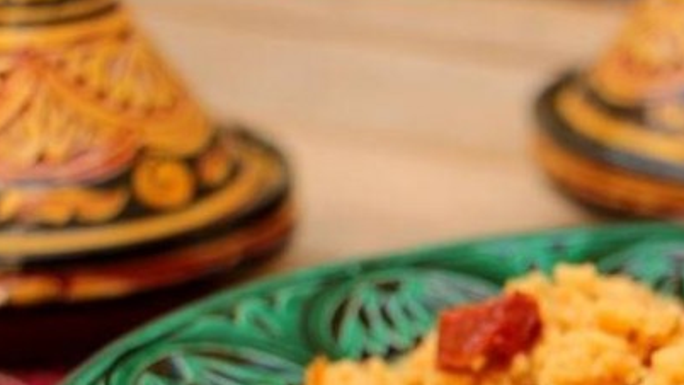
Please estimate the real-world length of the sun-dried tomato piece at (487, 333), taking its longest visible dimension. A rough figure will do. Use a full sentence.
The real-world length of the sun-dried tomato piece at (487, 333) comes to approximately 25mm.
